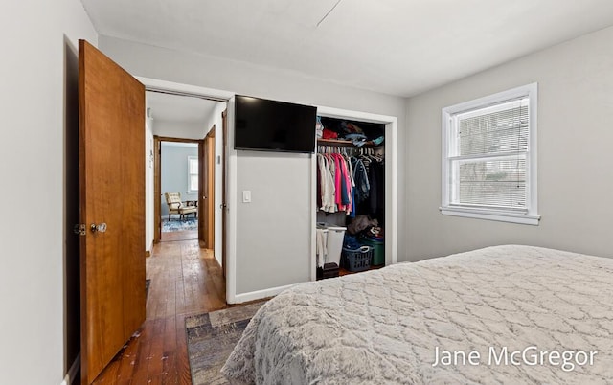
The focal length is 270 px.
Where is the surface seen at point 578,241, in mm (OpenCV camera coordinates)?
(2166, 393, 2184)

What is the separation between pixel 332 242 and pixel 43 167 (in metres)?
2.86

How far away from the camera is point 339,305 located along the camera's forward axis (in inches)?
39.9

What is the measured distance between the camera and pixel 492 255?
5.58 feet

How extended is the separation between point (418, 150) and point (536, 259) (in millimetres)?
2194

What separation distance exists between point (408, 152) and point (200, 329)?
3.18m

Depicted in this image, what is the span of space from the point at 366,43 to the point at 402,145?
177 cm

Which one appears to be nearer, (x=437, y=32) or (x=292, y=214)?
(x=437, y=32)

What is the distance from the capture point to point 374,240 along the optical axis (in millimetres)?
3930

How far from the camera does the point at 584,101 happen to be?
7.07ft

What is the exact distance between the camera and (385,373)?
67 cm

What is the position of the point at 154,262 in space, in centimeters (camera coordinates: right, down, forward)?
(-227, 105, 409)

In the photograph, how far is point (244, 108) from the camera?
2.66 meters

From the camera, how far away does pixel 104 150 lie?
1.73 meters

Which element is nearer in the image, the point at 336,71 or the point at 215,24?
the point at 215,24

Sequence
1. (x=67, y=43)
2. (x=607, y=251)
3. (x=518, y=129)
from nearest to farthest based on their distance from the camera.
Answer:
(x=67, y=43), (x=607, y=251), (x=518, y=129)

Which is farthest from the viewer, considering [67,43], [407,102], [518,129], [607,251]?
[407,102]

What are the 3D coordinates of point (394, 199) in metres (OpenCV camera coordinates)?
(1.18, 0.10, 3.69)

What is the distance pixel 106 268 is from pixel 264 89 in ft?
6.77

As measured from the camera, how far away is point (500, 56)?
2514mm

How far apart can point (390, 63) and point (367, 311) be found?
8.18 ft

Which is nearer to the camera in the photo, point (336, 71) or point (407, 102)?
point (336, 71)

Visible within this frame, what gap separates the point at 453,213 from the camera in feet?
10.4
